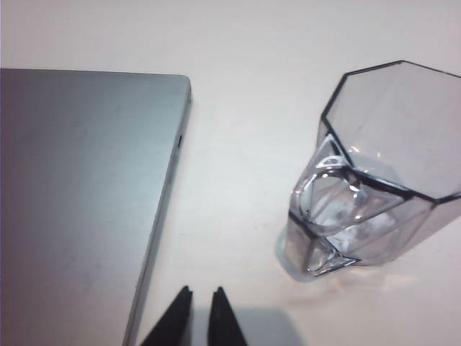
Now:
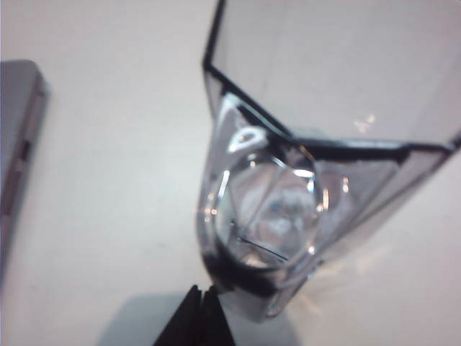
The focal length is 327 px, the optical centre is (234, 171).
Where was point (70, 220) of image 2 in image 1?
[204, 194]
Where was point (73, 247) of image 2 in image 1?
[206, 213]
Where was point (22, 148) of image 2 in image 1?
[178, 140]
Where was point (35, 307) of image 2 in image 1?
[180, 246]
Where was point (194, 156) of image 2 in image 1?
[292, 166]
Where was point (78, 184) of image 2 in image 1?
[210, 171]
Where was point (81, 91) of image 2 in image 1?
[215, 103]
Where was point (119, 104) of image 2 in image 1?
[241, 117]
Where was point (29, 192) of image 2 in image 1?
[178, 170]
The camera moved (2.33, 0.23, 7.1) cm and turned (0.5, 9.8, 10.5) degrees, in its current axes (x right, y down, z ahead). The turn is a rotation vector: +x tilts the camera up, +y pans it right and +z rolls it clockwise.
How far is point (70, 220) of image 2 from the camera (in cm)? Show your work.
In image 1: (204, 194)
Lens distortion: small
With the camera's turn undone = (204, 194) rotated by (-0.5, -9.8, -10.5) degrees = (152, 208)
Disparity in x = 152 - 70 = 82 px
Pixels from centre = 152 - 234 = -82 px
Depth = (focal length * move right - pixels from centre * move ahead) / disparity = (327 * 2.33 - (-82) * 7.1) / 82 = (761.91 - (-582.2)) / 82 = 1344.11 / 82 = 16.4 cm
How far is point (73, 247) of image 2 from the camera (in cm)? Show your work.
In image 1: (206, 213)
Lens distortion: small
With the camera's turn undone = (206, 213) rotated by (-0.5, -9.8, -10.5) degrees = (157, 227)
Disparity in x = 157 - 73 = 84 px
Pixels from centre = 157 - 234 = -77 px
Depth = (focal length * move right - pixels from centre * move ahead) / disparity = (327 * 2.33 - (-77) * 7.1) / 84 = (761.91 - (-546.7)) / 84 = 1308.61 / 84 = 15.6 cm
